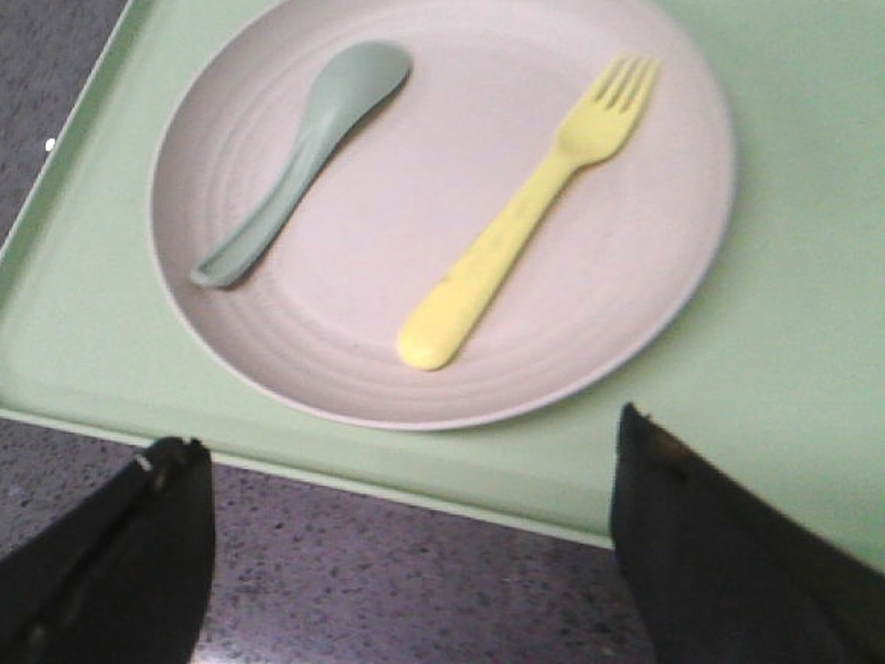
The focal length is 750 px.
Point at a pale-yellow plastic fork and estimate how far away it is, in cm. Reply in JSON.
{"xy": [596, 130], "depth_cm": 30.5}
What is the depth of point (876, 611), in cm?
6.6
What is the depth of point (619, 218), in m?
0.29
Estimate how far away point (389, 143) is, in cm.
32.7
